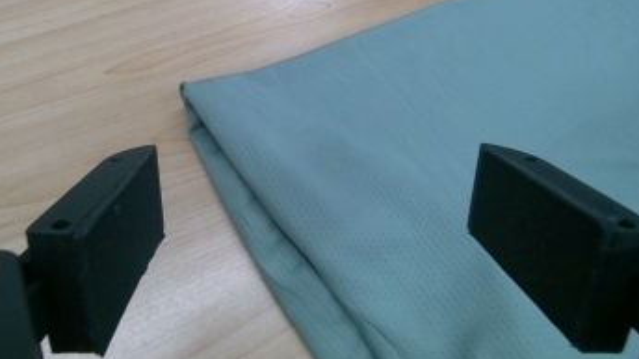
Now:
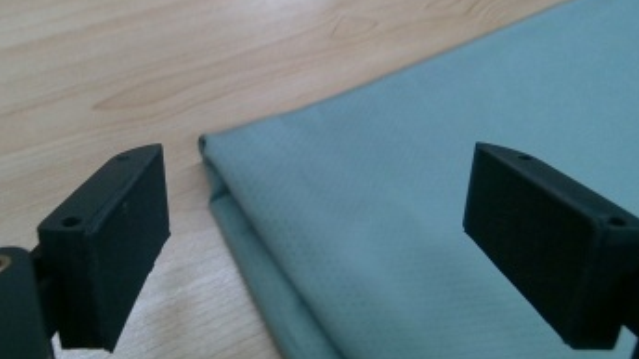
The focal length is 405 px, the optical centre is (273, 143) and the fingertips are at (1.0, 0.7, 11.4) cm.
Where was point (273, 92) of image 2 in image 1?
[243, 57]
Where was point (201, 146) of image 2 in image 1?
[181, 91]
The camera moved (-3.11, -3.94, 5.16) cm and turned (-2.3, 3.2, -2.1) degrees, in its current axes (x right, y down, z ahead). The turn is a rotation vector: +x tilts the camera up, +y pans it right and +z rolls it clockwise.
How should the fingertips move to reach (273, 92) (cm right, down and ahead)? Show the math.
In image 1: (243, 57)
Lens distortion: small
With the camera's turn undone = (243, 57) rotated by (2.3, -3.2, 2.1) degrees = (223, 38)
Disparity in y = 38 − 92 = -54 px
Pixels from centre = 38 − 143 = -105 px
Depth = (focal length × move down − pixels from centre × move ahead) ÷ disparity = (405 × (-3.94) − (-105) × 5.16) ÷ (-54) = (-1595.7 − (-541.8)) ÷ (-54) = -1053.9 ÷ (-54) = 19.5 cm
Right of the camera = (x − centre x) × depth ÷ focal length = (273 − 273) × 19.5 ÷ 405 = 0.0 cm
Down from the camera = (y − centre y) × depth ÷ focal length = (92 − 143) × 19.5 ÷ 405 = -2.5 cm
Offset = (right, down, depth) − fingertips = (0.0, -2.5, 19.5) − (1.0, 0.7, 11.4) = (-1.0, -3.2, 8.1) cm
Between the fingers? no
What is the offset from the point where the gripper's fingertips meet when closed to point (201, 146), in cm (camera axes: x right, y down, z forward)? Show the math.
In image 1: (181, 91)
Lens distortion: small
With the camera's turn undone = (181, 91) rotated by (2.3, -3.2, 2.1) degrees = (159, 70)
Disparity in y = 70 − 146 = -76 px
Pixels from centre = 70 − 143 = -73 px
Depth = (focal length × move down − pixels from centre × move ahead) ÷ disparity = (405 × (-3.94) − (-73) × 5.16) ÷ (-76) = (-1595.7 − (-376.68)) ÷ (-76) = -1219.02 ÷ (-76) = 16.0 cm
Right of the camera = (x − centre x) × depth ÷ focal length = (201 − 273) × 16.0 ÷ 405 = -2.8 cm
Down from the camera = (y − centre y) × depth ÷ focal length = (146 − 143) × 16.0 ÷ 405 = 0.1 cm
Offset = (right, down, depth) − fingertips = (-2.8, 0.1, 16.0) − (1.0, 0.7, 11.4) = (-3.8, -0.6, 4.6) cm
Between the fingers? no
